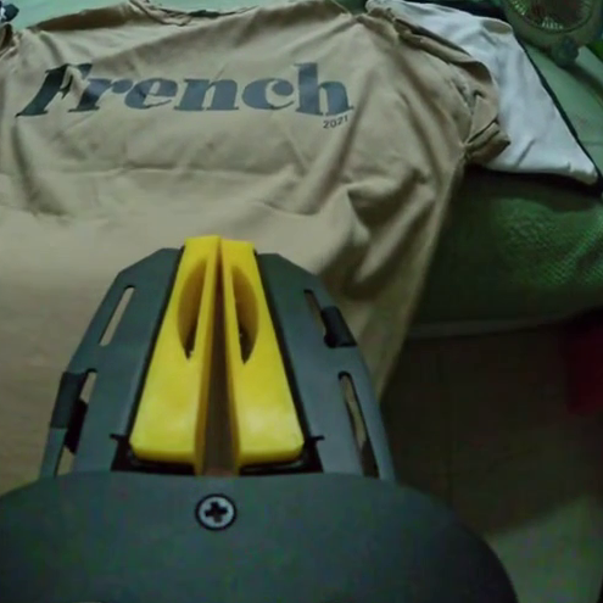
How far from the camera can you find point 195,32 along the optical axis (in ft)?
1.063

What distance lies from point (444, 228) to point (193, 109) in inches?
10.36

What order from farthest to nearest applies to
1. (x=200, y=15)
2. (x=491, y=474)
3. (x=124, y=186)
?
(x=491, y=474) > (x=200, y=15) > (x=124, y=186)

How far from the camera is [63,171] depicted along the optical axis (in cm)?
24.7

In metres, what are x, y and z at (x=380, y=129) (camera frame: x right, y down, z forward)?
(0.082, -0.160, 0.299)

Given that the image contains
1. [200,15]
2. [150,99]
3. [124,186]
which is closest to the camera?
[124,186]

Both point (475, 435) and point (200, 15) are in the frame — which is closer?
point (200, 15)

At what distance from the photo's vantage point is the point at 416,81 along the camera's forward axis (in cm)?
31.0

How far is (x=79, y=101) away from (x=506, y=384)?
103.2 cm

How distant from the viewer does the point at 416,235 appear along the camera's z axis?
0.896 feet

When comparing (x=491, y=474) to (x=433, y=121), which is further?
(x=491, y=474)

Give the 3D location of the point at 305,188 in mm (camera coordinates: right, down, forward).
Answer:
(5, -91, 267)

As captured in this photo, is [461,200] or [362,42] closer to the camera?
[461,200]

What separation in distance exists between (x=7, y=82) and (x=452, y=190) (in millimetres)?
537

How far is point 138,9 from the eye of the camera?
0.332 meters

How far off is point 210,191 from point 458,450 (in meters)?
0.795

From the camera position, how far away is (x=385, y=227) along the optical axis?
0.269 meters

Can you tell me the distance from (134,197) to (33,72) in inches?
11.23

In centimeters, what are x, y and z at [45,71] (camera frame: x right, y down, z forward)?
(-31.2, -28.7, 27.9)

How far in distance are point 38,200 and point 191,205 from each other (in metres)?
0.149

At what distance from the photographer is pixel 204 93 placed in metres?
0.299

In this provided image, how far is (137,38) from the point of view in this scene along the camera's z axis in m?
0.317

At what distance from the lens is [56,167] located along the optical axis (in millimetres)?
246
